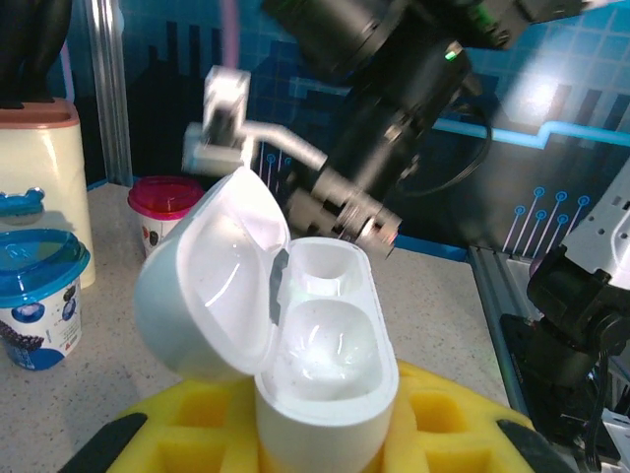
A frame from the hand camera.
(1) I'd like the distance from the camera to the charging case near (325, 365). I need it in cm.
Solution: Maybe 6.2 cm.
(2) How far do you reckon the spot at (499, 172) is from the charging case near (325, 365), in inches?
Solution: The distance is about 26.9 in.
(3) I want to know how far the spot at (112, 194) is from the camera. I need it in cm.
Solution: The spot at (112, 194) sits about 71.0 cm away.
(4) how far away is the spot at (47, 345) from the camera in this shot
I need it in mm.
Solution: Close to 345 mm.
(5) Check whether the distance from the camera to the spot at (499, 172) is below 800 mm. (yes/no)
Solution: Yes.
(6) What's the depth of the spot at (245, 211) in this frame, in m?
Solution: 0.081 m or so.
